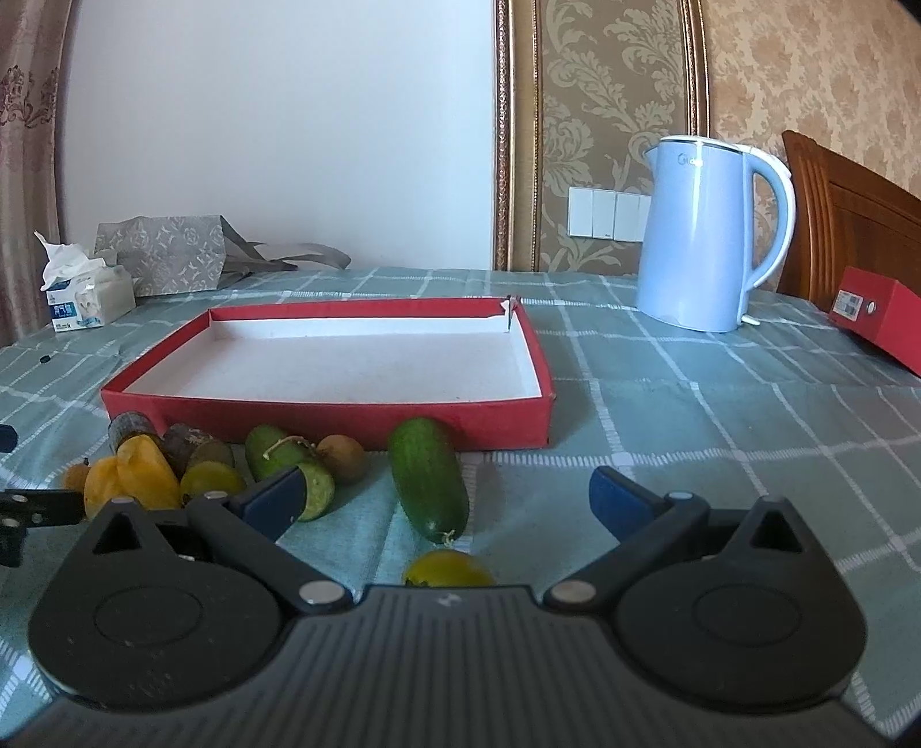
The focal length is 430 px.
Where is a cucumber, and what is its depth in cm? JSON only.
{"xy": [423, 458], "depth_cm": 20.1}
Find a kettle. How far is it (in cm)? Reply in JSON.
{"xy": [695, 281], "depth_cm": 44.0}
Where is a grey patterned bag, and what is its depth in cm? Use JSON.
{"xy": [177, 253], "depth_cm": 56.7}
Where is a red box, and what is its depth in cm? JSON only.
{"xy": [459, 362], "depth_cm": 35.6}
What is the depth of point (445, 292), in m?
0.567
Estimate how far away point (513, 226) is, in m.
0.722
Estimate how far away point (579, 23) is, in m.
0.563
